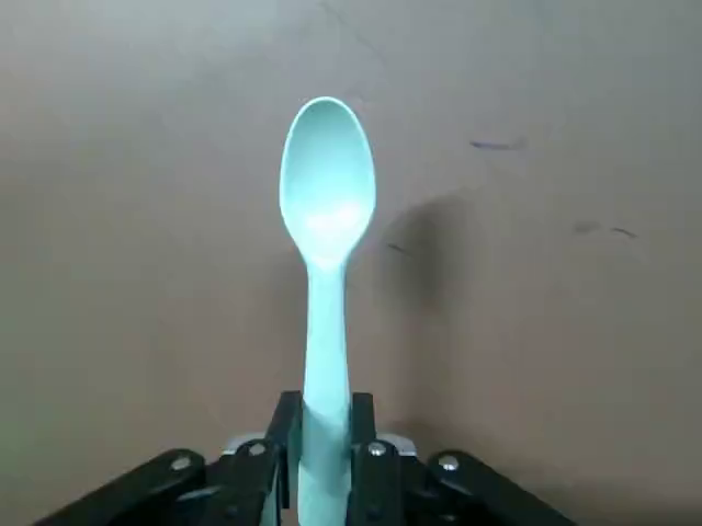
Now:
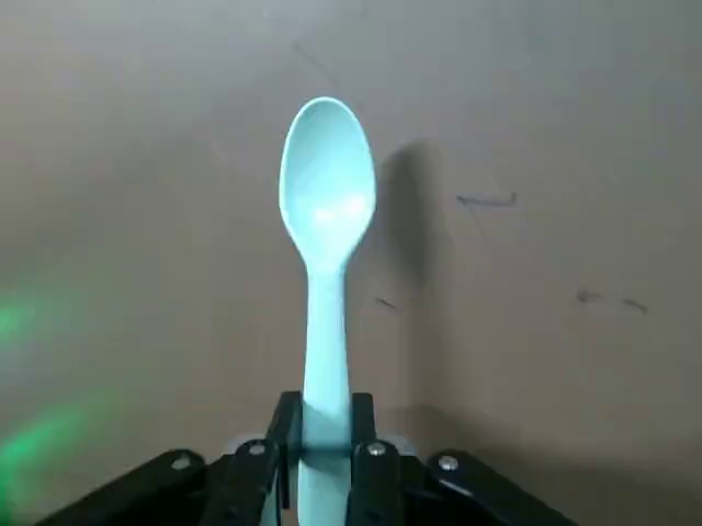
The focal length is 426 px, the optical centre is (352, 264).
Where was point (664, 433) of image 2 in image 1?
[654, 351]
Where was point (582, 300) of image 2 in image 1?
[581, 231]
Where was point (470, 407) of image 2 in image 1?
[476, 349]
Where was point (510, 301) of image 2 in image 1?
[518, 237]
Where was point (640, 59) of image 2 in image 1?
[625, 26]
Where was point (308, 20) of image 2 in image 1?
out of view
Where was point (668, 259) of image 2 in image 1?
[652, 189]
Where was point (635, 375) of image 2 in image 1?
[629, 298]
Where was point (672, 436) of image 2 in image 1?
[661, 353]
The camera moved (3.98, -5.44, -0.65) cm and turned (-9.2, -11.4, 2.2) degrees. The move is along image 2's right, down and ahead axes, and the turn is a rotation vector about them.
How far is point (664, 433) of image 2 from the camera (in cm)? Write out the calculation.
In image 1: (654, 351)
Lens distortion: small
With the camera's turn undone = (654, 351) rotated by (9.2, 11.4, -2.2) degrees = (799, 276)
Parallax in y = 276 - 433 = -157 px
Pixels from centre = 276 - 264 = 12 px
Depth = (focal length * move down - pixels from centre * move ahead) / parallax = (426 * (-5.44) - 12 * (-0.65)) / (-157) = (-2317.44 - (-7.8)) / (-157) = -2309.64 / (-157) = 14.7 cm
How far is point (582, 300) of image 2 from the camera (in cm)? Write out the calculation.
In image 1: (581, 231)
Lens distortion: small
With the camera's turn undone = (581, 231) rotated by (9.2, 11.4, -2.2) degrees = (712, 138)
Parallax in y = 138 - 300 = -162 px
Pixels from centre = 138 - 264 = -126 px
Depth = (focal length * move down - pixels from centre * move ahead) / parallax = (426 * (-5.44) - (-126) * (-0.65)) / (-162) = (-2317.44 - 81.9) / (-162) = -2399.34 / (-162) = 14.8 cm
